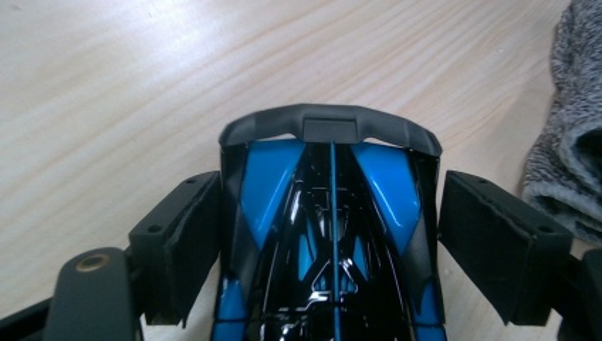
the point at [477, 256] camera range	7.7 centimeters
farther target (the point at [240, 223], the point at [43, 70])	the point at [43, 70]
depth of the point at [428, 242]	7.5 centimeters
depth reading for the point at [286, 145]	8.2 centimeters
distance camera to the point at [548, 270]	6.1 centimeters
